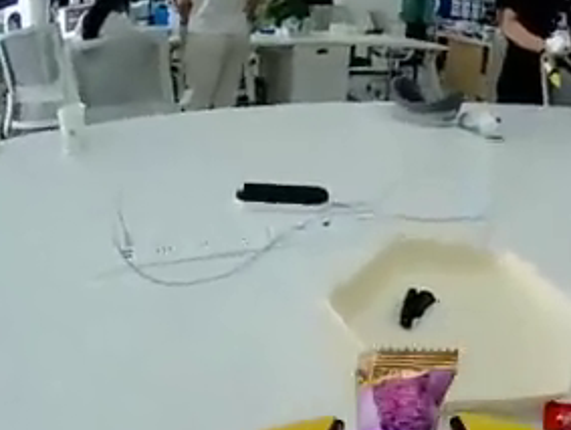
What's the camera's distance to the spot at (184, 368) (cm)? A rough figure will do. Depth: 31 centimeters.
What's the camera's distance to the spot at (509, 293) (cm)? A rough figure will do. Depth: 36 centimeters.
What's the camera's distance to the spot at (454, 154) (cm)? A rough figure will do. Depth: 72 centimeters.
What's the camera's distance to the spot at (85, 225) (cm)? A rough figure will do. Depth: 51 centimeters.
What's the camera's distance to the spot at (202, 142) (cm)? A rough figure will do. Depth: 77 centimeters.
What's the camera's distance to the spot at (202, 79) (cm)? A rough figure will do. Depth: 225 centimeters.
